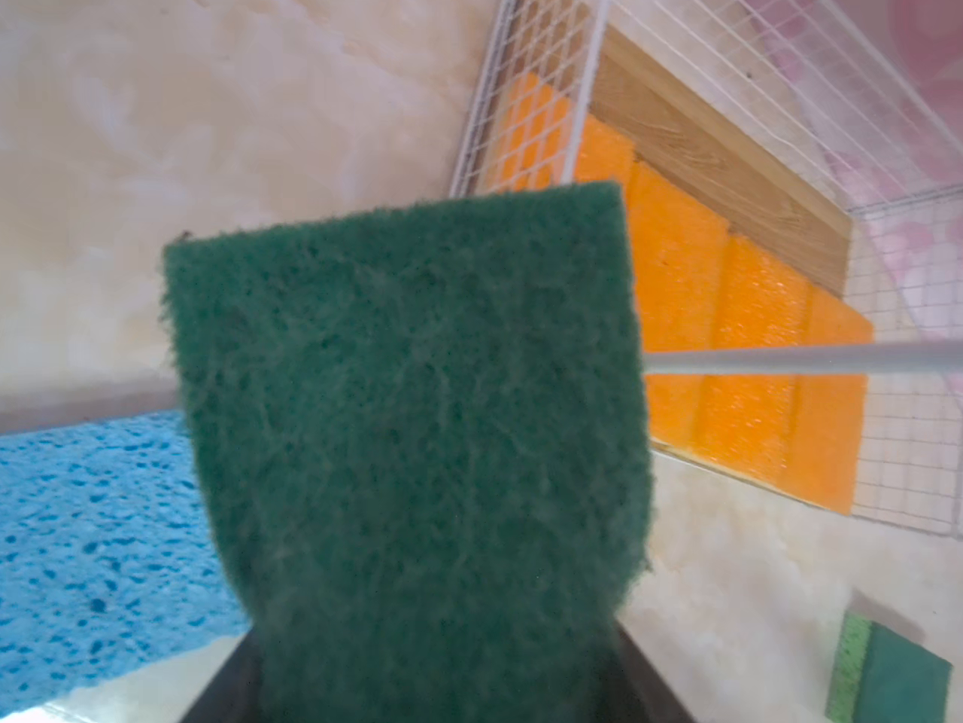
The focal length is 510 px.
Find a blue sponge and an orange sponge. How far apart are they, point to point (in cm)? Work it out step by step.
Blue sponge: pixel (68, 567), depth ≈ 15.5 cm
Orange sponge: pixel (820, 476), depth ≈ 29.7 cm
Offset across the image ≈ 34.0 cm
Depth offset = 29.7 - 15.5 = 14.2 cm
Distance = √(offset across the image² + depth offset²) = √(34.0² + 14.2²) = 36.8 cm
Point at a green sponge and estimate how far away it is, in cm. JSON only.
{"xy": [890, 677], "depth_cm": 34.7}
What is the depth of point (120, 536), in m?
0.16
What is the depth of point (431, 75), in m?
0.23
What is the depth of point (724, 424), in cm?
26.3
